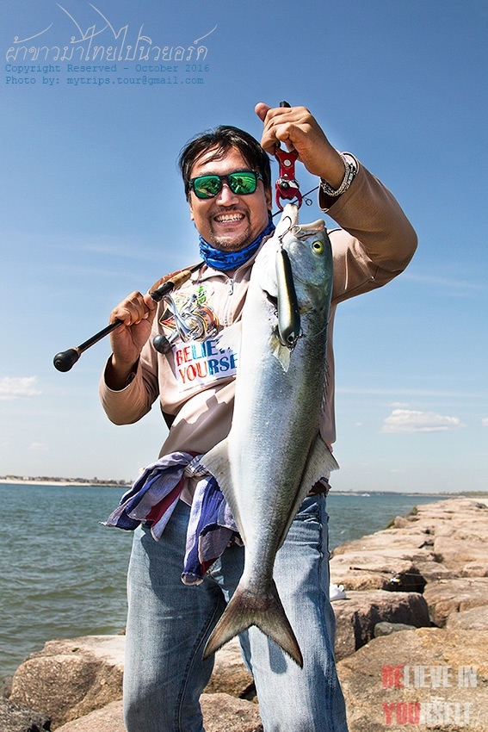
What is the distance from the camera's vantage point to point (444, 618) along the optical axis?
24.5 ft

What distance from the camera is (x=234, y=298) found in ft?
9.91

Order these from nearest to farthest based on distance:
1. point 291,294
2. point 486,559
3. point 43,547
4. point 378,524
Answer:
point 291,294, point 486,559, point 43,547, point 378,524

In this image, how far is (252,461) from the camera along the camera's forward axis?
2.21m

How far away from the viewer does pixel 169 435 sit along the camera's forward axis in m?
3.02

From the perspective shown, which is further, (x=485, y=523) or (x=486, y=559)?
(x=485, y=523)

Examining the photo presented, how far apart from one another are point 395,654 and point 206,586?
2988mm

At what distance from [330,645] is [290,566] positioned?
0.32 metres

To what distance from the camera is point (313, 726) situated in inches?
89.4

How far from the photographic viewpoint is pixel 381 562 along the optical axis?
9352 millimetres

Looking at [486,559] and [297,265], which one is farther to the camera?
[486,559]

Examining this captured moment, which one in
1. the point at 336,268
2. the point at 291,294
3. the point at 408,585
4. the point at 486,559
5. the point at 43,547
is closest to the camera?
the point at 291,294

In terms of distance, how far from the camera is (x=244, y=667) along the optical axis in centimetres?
516

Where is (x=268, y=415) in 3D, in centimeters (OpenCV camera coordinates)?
(9, 17, 218)

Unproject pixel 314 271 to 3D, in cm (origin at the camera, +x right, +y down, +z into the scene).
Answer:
(24, -33, 222)

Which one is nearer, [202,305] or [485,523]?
[202,305]

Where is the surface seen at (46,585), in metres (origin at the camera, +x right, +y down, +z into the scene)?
(-4.51, 4.99, 14.55)

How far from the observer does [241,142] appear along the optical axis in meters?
3.12

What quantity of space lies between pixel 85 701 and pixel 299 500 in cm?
409

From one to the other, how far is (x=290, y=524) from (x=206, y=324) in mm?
1121

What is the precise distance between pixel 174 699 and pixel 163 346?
1.57 metres

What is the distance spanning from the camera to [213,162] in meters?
3.04

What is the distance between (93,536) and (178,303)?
27040 millimetres
